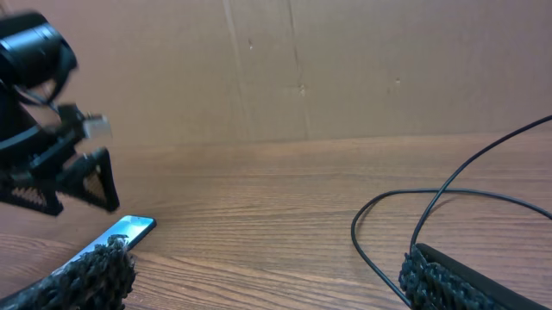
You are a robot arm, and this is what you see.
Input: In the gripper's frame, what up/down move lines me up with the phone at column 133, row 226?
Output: Down: 22.1 cm
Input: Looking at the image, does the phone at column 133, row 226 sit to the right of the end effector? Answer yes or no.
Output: No
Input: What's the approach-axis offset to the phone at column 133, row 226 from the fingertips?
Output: 28.4 cm
